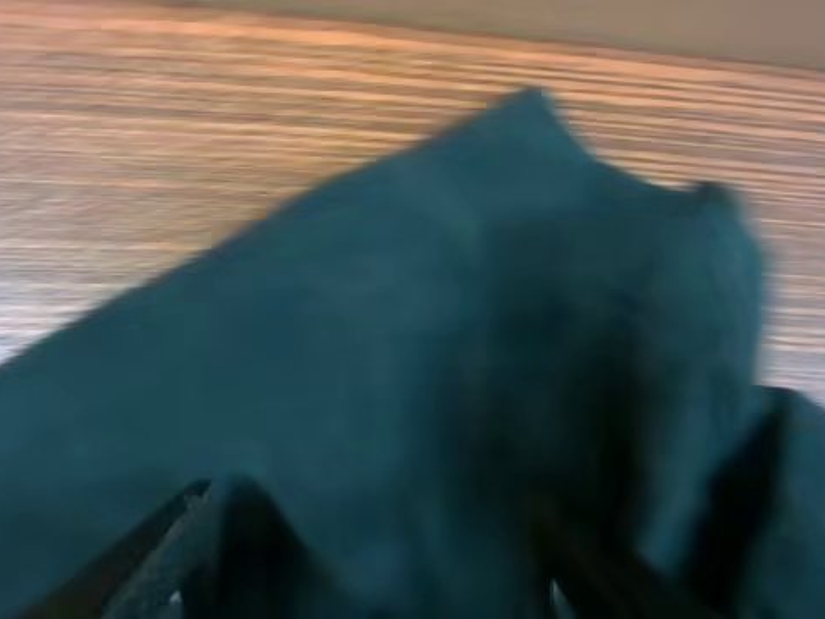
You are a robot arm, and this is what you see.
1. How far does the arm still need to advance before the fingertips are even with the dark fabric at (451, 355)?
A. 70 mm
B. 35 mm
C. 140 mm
B
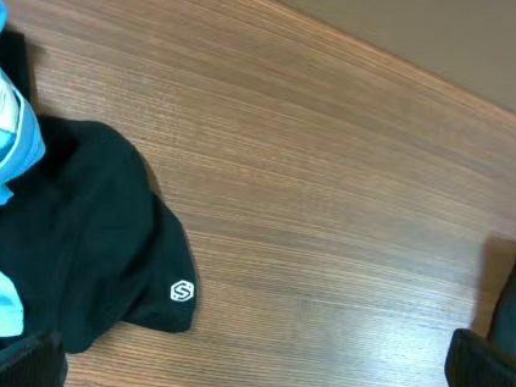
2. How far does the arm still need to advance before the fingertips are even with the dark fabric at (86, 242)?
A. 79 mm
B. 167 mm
B
